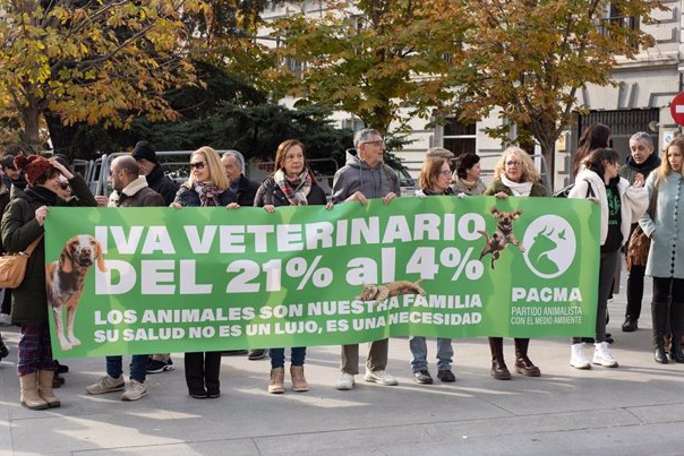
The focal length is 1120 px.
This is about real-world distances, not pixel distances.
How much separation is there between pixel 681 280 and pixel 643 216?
0.64 m

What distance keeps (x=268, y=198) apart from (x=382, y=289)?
3.61 feet

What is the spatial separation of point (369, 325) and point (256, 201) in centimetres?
128

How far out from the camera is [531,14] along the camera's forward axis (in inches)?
822

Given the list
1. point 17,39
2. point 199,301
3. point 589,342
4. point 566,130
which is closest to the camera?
point 199,301

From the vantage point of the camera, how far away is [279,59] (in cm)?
2394

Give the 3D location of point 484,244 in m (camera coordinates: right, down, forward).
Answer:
(1.10, 0.13, 8.68)

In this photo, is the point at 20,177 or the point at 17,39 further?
the point at 17,39

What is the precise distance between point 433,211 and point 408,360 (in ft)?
6.00

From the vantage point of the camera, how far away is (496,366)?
9.01 m

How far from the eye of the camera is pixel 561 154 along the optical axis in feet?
108

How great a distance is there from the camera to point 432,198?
861 centimetres

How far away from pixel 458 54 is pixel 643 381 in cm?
1440

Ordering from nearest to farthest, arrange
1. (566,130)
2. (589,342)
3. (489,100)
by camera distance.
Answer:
(589,342)
(489,100)
(566,130)

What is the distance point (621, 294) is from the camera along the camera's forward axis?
49.1 ft

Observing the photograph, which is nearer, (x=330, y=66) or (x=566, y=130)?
(x=330, y=66)

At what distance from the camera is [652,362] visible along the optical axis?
9.72 meters

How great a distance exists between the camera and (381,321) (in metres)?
8.45

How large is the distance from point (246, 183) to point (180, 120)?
1357 cm

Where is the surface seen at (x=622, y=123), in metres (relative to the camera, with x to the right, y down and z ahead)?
(8.00, -2.98, 32.09)

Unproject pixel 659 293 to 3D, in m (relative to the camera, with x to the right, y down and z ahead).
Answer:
(2.77, 0.57, 9.81)

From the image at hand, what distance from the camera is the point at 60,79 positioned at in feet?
56.4

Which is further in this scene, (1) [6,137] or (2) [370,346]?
(1) [6,137]
